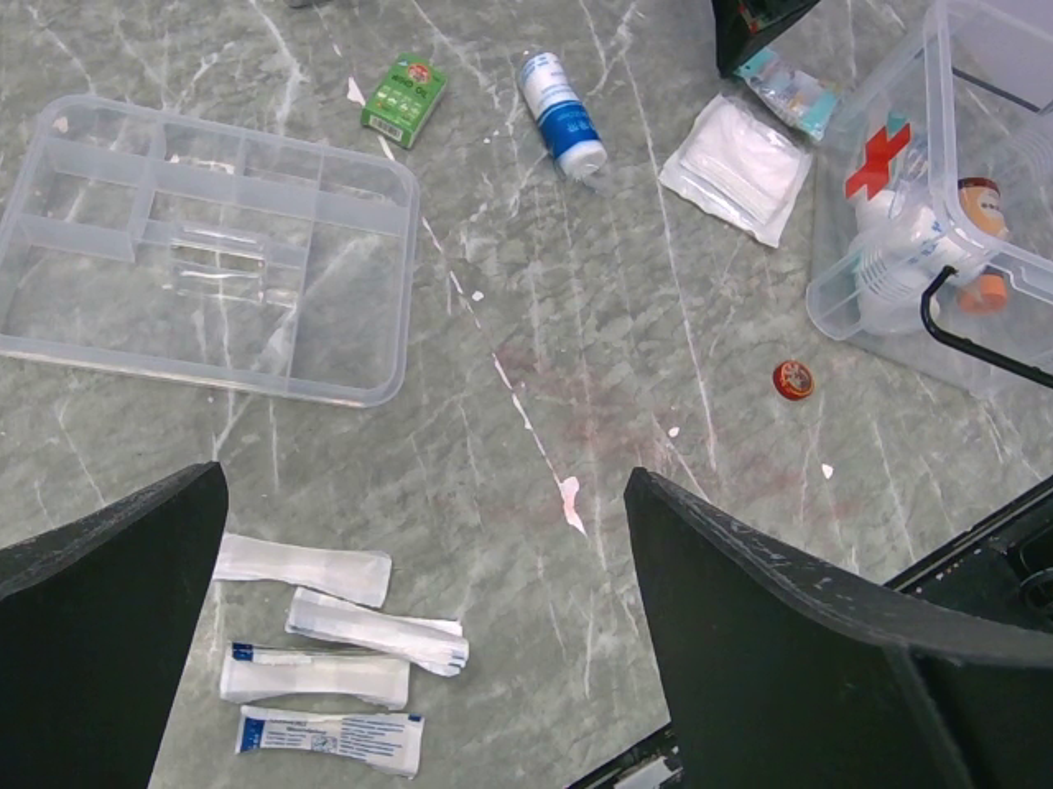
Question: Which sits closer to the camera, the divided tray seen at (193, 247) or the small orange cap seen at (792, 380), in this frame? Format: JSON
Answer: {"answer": "divided tray"}

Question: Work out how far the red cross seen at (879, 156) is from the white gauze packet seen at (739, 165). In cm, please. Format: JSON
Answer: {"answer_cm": 9}

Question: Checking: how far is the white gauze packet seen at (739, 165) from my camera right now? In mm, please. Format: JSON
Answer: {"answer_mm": 507}

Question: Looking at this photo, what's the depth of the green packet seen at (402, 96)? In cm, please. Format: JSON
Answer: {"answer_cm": 45}

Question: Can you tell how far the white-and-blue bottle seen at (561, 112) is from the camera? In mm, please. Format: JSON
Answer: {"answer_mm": 462}

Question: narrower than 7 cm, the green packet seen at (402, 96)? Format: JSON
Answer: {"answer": true}

